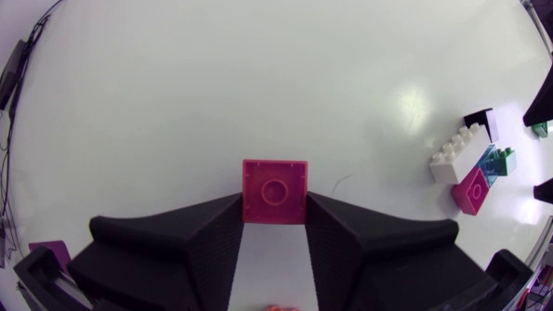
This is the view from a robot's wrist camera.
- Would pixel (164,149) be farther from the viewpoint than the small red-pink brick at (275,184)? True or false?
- True
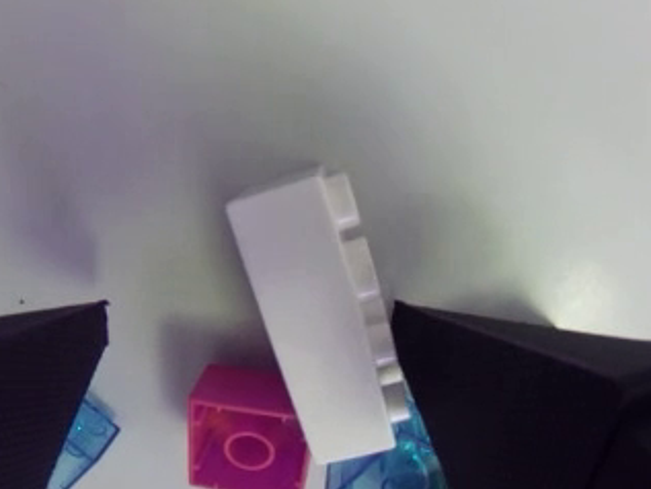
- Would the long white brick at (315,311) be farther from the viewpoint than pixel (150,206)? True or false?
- False
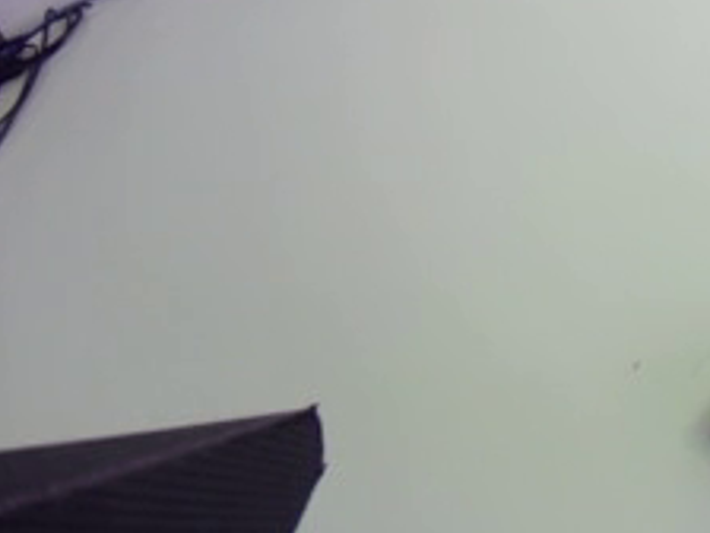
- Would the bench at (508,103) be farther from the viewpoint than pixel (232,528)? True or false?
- True
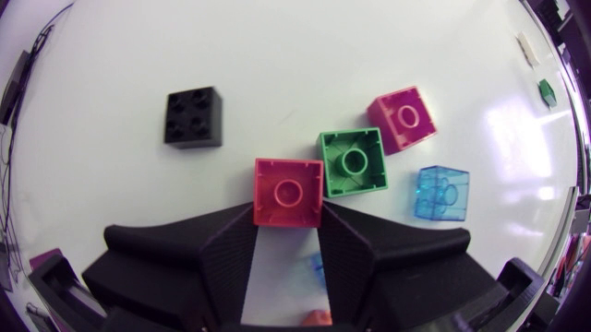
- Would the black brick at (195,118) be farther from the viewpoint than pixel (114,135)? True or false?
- False
